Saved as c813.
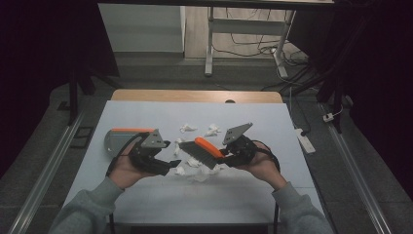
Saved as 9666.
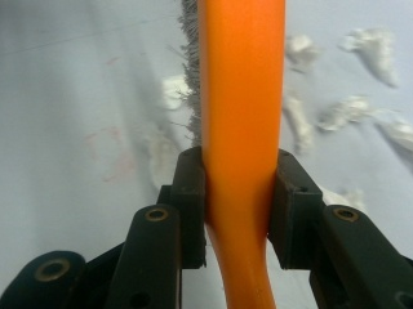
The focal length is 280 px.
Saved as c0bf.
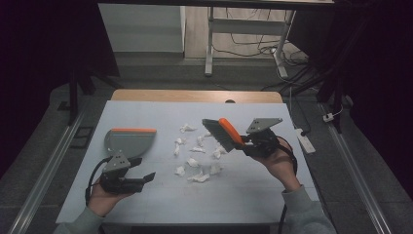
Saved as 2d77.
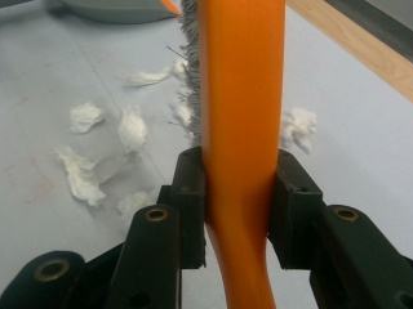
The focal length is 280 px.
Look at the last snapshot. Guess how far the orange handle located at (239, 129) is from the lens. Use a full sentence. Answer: Along the camera's viewing axis, the orange handle located at (239, 129) is 8.0 centimeters out.
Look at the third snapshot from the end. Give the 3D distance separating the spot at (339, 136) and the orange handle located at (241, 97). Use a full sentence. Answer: Measured point to point, the spot at (339, 136) and the orange handle located at (241, 97) are 17.7 centimeters apart.
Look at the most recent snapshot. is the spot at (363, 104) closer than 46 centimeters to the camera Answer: Yes.
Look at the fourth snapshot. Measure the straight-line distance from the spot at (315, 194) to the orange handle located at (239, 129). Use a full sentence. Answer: The vector from the spot at (315, 194) to the orange handle located at (239, 129) has a length of 2.7 centimeters.
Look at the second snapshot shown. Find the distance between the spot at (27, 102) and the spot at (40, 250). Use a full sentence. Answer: A string stretched from the spot at (27, 102) to the spot at (40, 250) would measure 12.8 centimeters.
